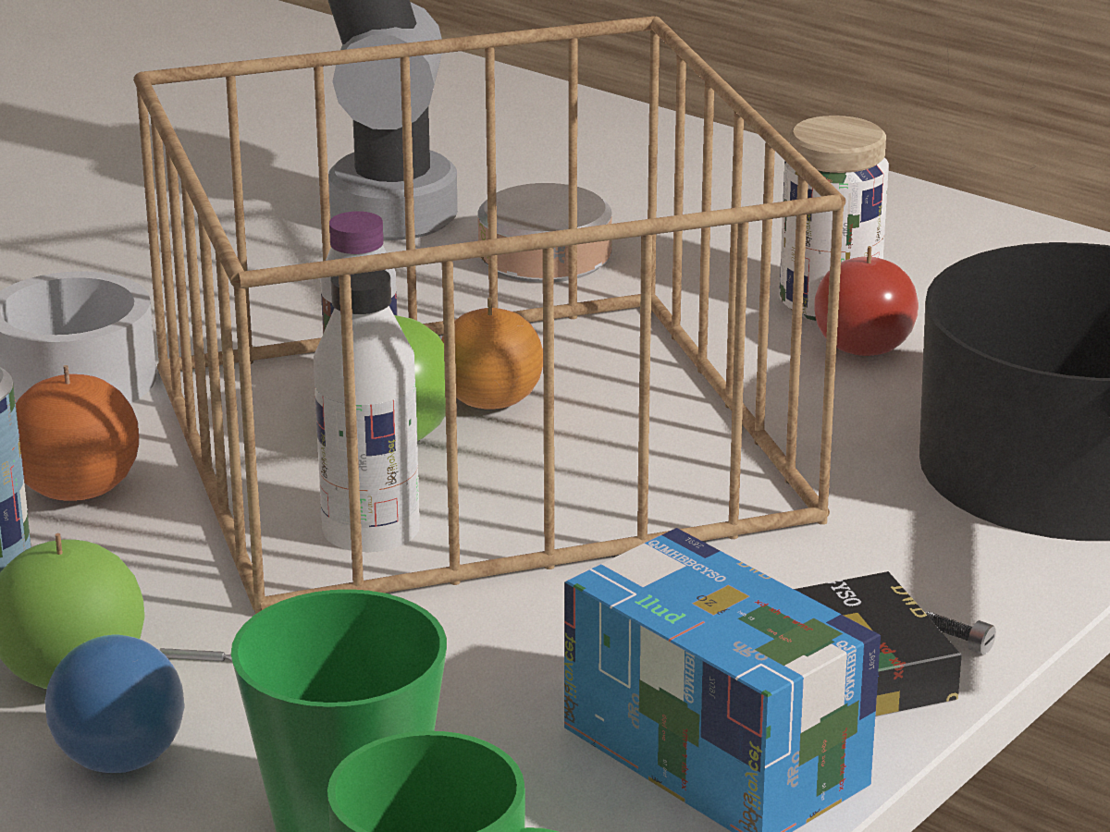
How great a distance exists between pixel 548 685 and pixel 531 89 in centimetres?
78.9

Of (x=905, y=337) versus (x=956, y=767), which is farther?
(x=905, y=337)

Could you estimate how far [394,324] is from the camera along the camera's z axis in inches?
52.70

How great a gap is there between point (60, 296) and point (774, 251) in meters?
0.455

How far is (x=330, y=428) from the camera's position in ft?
4.425

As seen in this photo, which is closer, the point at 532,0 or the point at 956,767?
the point at 956,767

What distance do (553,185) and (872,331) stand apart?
0.271 m

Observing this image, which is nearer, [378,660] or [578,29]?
[378,660]

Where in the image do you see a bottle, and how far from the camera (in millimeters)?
[374, 420], 1340 millimeters

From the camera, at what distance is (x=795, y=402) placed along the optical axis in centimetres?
141.5

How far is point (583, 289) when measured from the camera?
165.6cm

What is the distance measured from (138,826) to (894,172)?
84.8 cm

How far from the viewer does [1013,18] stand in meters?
1.717

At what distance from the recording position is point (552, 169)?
182.7 cm

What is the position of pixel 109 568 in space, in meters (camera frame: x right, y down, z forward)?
(-0.208, 0.071, 1.244)

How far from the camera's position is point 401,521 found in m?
1.375

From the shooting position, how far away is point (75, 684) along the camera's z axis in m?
1.173

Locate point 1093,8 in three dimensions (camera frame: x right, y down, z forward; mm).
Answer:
(339, -257, 1677)
